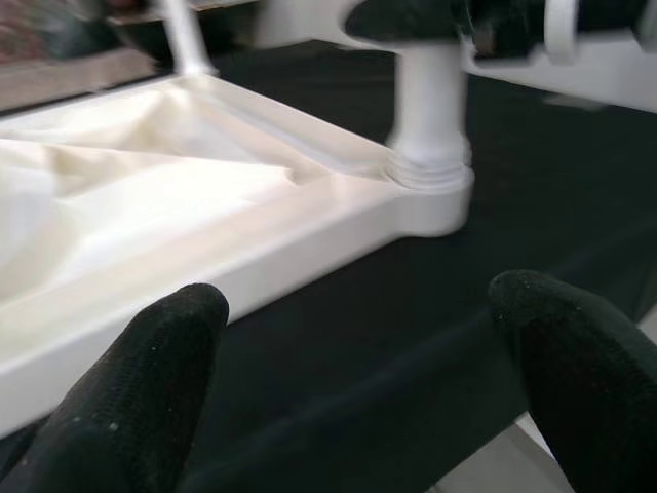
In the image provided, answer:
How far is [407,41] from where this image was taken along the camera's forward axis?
22.6cm

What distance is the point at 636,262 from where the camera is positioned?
26.1cm

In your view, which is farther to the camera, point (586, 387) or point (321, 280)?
point (321, 280)

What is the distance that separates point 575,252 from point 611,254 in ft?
0.074

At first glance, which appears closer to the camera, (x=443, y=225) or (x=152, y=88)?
(x=443, y=225)

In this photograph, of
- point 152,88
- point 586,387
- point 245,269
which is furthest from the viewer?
point 152,88

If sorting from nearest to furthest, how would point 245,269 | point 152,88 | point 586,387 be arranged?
point 586,387 < point 245,269 < point 152,88

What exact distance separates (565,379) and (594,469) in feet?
0.046

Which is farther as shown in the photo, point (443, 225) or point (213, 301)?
point (443, 225)

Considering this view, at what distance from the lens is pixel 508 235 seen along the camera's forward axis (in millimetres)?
270

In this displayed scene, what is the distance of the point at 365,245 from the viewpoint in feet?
0.829

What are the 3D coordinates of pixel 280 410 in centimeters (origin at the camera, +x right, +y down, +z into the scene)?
(-2.2, 7.1, 18.0)

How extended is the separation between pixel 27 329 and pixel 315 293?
13.5cm

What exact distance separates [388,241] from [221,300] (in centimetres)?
17.6

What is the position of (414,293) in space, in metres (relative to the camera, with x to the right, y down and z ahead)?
(0.046, 0.026, 0.232)

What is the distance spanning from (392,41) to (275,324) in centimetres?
16.5

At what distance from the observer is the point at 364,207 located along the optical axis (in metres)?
0.247

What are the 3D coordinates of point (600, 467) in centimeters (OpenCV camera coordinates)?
(4.2, 3.5, 6.5)

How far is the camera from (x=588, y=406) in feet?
0.222

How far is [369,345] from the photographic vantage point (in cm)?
20.7

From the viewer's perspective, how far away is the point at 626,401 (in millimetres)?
61

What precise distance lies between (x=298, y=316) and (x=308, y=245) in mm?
40

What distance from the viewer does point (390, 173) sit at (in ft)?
0.901
